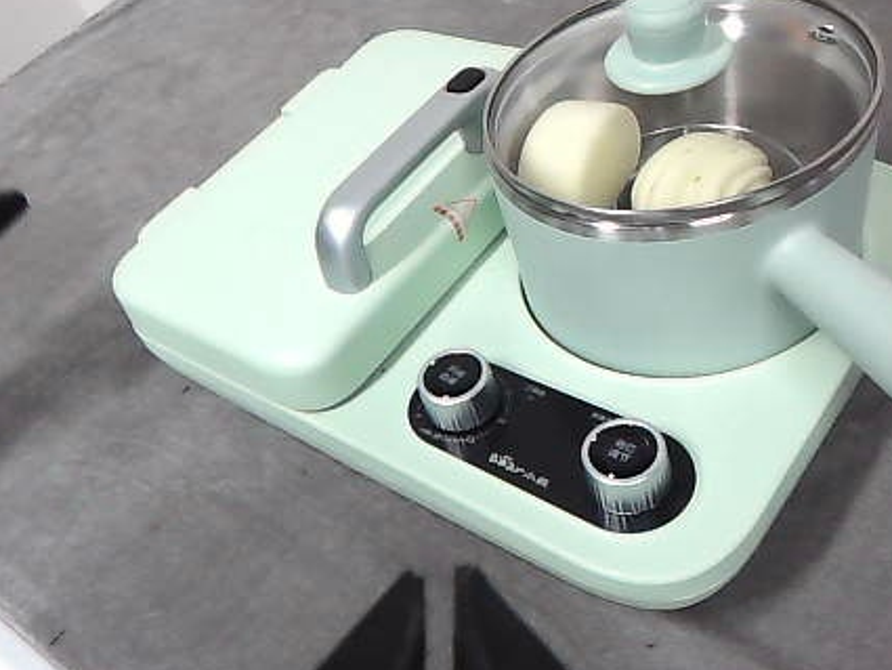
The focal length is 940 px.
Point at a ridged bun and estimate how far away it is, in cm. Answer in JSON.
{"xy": [702, 169], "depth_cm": 38.6}
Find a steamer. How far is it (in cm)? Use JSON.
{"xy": [670, 284], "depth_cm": 35.9}
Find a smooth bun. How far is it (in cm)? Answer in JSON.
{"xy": [576, 148], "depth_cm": 41.2}
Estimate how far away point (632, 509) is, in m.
0.359
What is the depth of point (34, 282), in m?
0.666
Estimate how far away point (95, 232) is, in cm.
68.8
